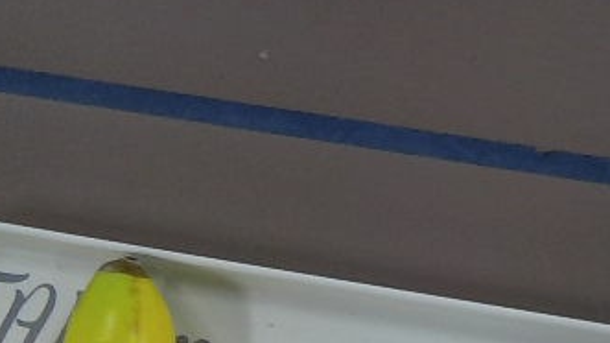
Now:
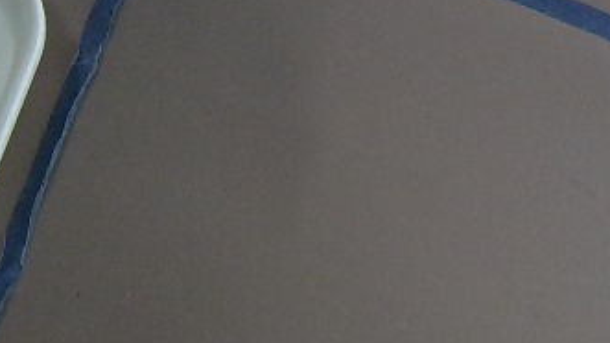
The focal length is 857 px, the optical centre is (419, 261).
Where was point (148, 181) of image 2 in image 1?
out of view
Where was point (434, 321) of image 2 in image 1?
out of view
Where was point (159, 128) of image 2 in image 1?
out of view
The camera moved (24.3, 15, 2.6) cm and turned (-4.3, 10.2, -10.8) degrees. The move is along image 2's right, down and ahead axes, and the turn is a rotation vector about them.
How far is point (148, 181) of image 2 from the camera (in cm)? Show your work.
Match in image 1: out of view, so can't triangulate
Depth ≈ 31.2 cm
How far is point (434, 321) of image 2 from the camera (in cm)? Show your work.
Match in image 1: out of view, so can't triangulate
Depth ≈ 32.7 cm
